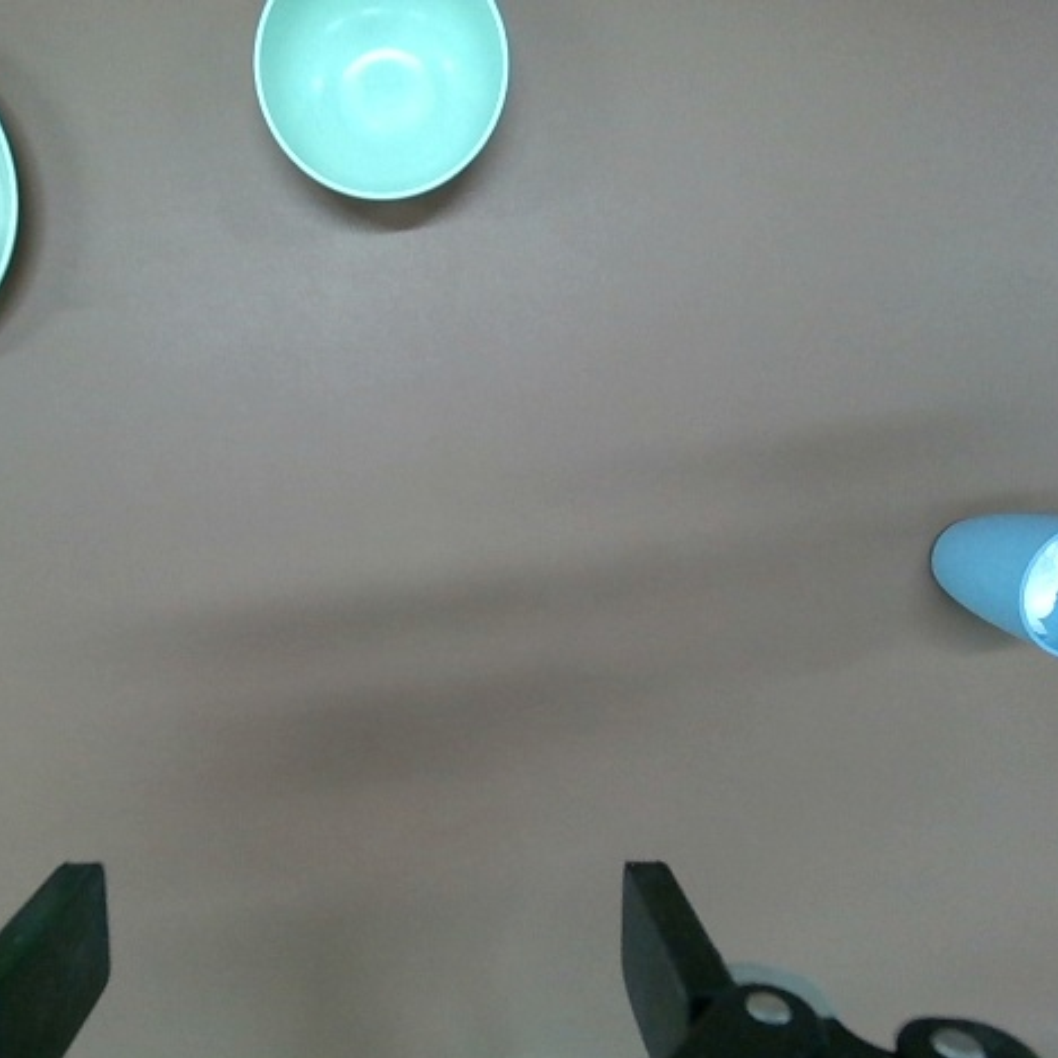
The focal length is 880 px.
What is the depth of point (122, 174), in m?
0.516
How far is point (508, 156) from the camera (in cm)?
52.2
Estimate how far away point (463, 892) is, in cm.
61.2
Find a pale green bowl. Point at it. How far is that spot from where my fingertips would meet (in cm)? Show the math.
Where the fingertips would meet: at (367, 881), depth: about 16.4 cm
Pale green bowl: at (382, 91), depth: about 50.6 cm
Forward = object depth - fingertip depth = 50.6 - 16.4 = 34.2 cm
Right of the fingertips: about -1.3 cm
Down from the fingertips: about -33.0 cm
Distance = sqrt(forward^2 + right^2 + down^2) = sqrt(34.2^2 + (-1.3)^2 + (-33.0)^2) = 47.5 cm
